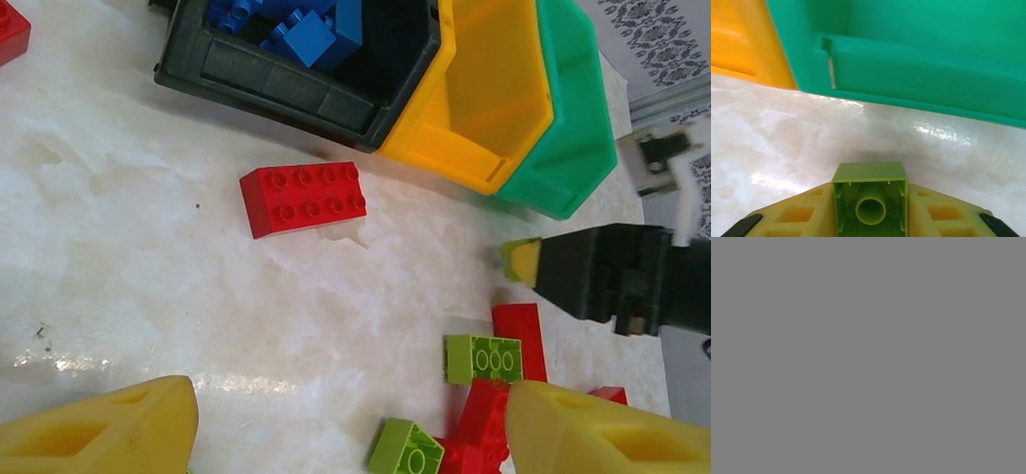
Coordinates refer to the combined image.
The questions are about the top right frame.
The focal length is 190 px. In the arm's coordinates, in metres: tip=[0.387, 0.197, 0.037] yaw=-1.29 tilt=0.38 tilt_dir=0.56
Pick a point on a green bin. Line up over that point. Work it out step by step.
Green bin: at (922, 64)
Going straight down, the gripper lands at: (869, 194)
Error right in the image ≈ 0.019 m
Error up in the image ≈ 0.056 m
Image right, in the arm's axes = (cos(yaw), sin(yaw)) = (cos(-1.29), sin(-1.29)) = (0.277, -0.961)
Image up, in the arm's axes = (-sin(yaw), cos(yaw)) = (0.961, 0.277)
Move = error right × image right + error up × image up = 0.019 × (0.277, -0.961) + 0.056 × (0.961, 0.277) = (0.059, -0.003) m
New position = tip + move = (0.387, 0.197) + (0.059, -0.003) = (0.446, 0.194) m
Length of the move = √(0.059² + (-0.003)²) = 0.059 m
Lined up before moving (within 0.02 m)? 0.059 ≥ 0.02, so no
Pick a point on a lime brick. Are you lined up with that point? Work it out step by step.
Lime brick: at (869, 184)
Going straight down, the gripper lands at: (869, 194)
Error right in the image ≈ 0.000 m
Error up in the image ≈ 0.006 m
Image right, in the arm's axes = (cos(yaw), sin(yaw)) = (cos(-1.29), sin(-1.29)) = (0.277, -0.961)
Image up, in the arm's axes = (-sin(yaw), cos(yaw)) = (0.961, 0.277)
Move = error right × image right + error up × image up = 0.000 × (0.277, -0.961) + 0.006 × (0.961, 0.277) = (0.006, 0.002) m
New position = tip + move = (0.387, 0.197) + (0.006, 0.002) = (0.393, 0.199) m
Length of the move = √(0.006² + 0.002²) = 0.006 m
Lined up (within 0.02 m)? 0.006 < 0.02, so yes
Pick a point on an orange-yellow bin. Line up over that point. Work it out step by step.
Orange-yellow bin: at (740, 40)
Going straight down, the gripper lands at: (869, 194)
Error right in the image ≈ -0.042 m
Error up in the image ≈ 0.065 m
Image right, in the arm's axes = (cos(yaw), sin(yaw)) = (cos(-1.29), sin(-1.29)) = (0.277, -0.961)
Image up, in the arm's axes = (-sin(yaw), cos(yaw)) = (0.961, 0.277)
Move = error right × image right + error up × image up = -0.042 × (0.277, -0.961) + 0.065 × (0.961, 0.277) = (0.051, 0.058) m
New position = tip + move = (0.387, 0.197) + (0.051, 0.058) = (0.438, 0.255) m
Length of the move = √(0.051² + 0.058²) = 0.077 m
Lined up before moving (within 0.02 m)? 0.077 ≥ 0.02, so no
